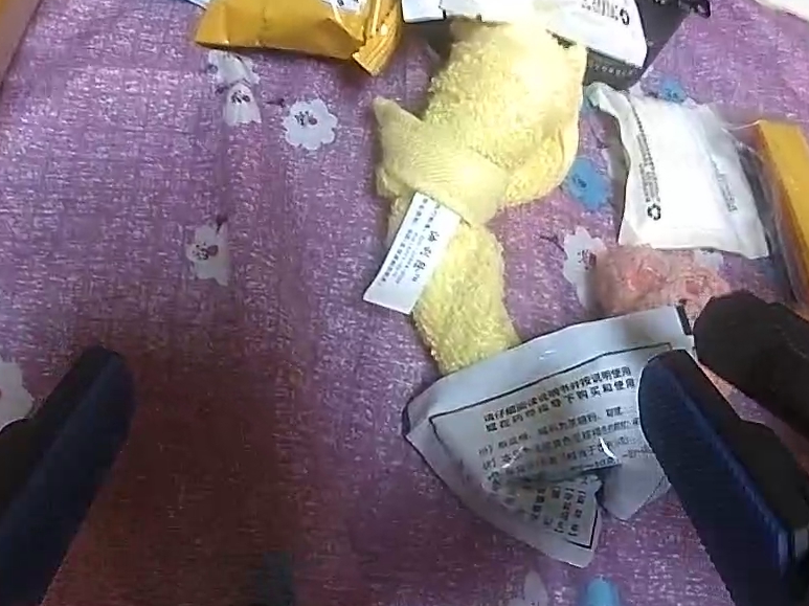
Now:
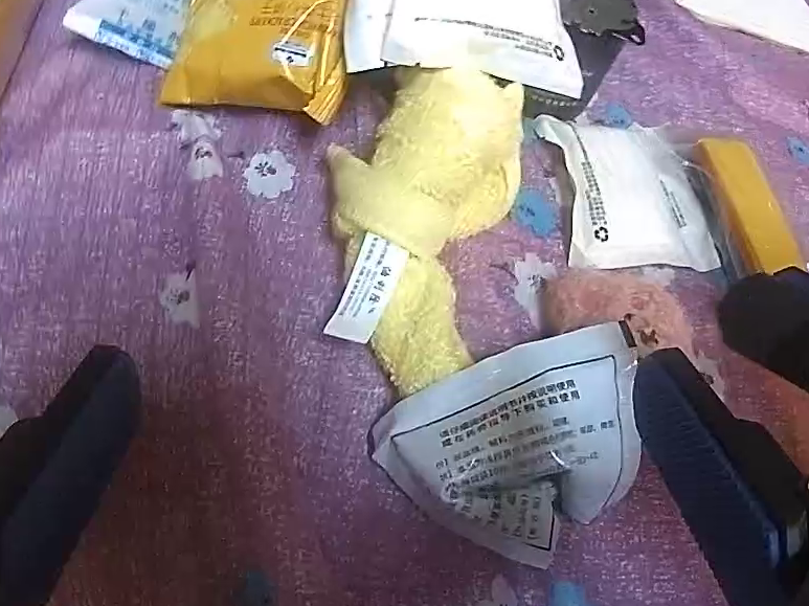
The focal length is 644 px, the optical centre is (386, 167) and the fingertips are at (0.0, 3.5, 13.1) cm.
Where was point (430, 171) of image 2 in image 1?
[488, 130]
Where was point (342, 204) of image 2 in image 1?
[389, 161]
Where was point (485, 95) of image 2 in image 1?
[548, 55]
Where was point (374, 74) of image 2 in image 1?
[428, 25]
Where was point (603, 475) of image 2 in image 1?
[650, 470]
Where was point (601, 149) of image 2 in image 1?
[656, 122]
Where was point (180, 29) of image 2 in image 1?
out of view
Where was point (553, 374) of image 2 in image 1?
[607, 360]
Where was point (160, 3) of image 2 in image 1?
out of view
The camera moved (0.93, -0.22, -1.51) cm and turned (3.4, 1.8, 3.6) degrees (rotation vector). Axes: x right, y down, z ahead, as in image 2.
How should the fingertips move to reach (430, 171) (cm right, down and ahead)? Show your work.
Same point in image 1: (488, 130)
Lens distortion: small
Corrected for the turn = (488, 130) rotated by (-3.4, -1.8, -3.6) degrees = (466, 163)
Disparity in x = 466 − 430 = 36 px
Pixels from centre = 466 − 386 = 80 px
Depth = (focal length × move right − pixels from centre × move ahead) / disparity = (644 × 0.93 − 80 × (-1.51)) / 36 = (598.92 − (-120.8)) / 36 = 719.72 / 36 = 20.0 cm
Right of the camera = (x − centre x) × depth / focal length = (430 − 386) × 20.0 / 644 = 1.4 cm
Down from the camera = (y − centre y) × depth / focal length = (171 − 167) × 20.0 / 644 = 0.1 cm
From the fingertips = (right, down, depth) − fingertips = (1.4, 0.1, 20.0) − (0.0, 3.5, 13.1) = (1.4, -3.4, 6.9) cm
Is that point where the fingertips would close? no
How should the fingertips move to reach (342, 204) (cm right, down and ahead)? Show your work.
Same point in image 1: (389, 161)
Lens distortion: small
Corrected for the turn = (389, 161) rotated by (-3.4, -1.8, -3.6) degrees = (370, 200)
Disparity in x = 370 − 342 = 28 px
Pixels from centre = 370 − 386 = -16 px
Depth = (focal length × move right − pixels from centre × move ahead) / disparity = (644 × 0.93 − (-16) × (-1.51)) / 28 = (598.92 − 24.16) / 28 = 574.76 / 28 = 20.5 cm
Right of the camera = (x − centre x) × depth / focal length = (342 − 386) × 20.5 / 644 = -1.4 cm
Down from the camera = (y − centre y) × depth / focal length = (204 − 167) × 20.5 / 644 = 1.2 cm
From the fingertips = (right, down, depth) − fingertips = (-1.4, 1.2, 20.5) − (0.0, 3.5, 13.1) = (-1.4, -2.3, 7.4) cm
Is that point where the fingertips would close? no
